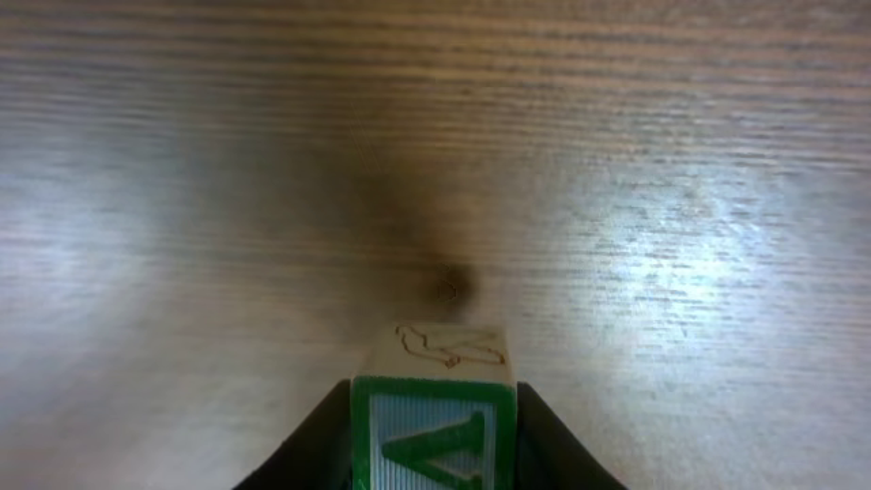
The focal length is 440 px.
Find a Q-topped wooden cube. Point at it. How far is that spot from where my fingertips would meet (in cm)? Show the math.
Where the fingertips would meet: at (430, 405), depth ≈ 9.5 cm
Q-topped wooden cube: at (433, 388), depth ≈ 7.5 cm
Ahead = object depth - fingertip depth = 7.5 - 9.5 = -2.0 cm
Right of the fingertips ≈ 0.1 cm
Down from the fingertips ≈ -1.0 cm
Distance = sqrt(ahead^2 + right^2 + down^2) = sqrt((-2.0)^2 + 0.1^2 + (-1.0)^2) = 2.2 cm
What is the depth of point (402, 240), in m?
0.10
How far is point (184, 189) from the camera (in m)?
0.10
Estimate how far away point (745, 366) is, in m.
0.12
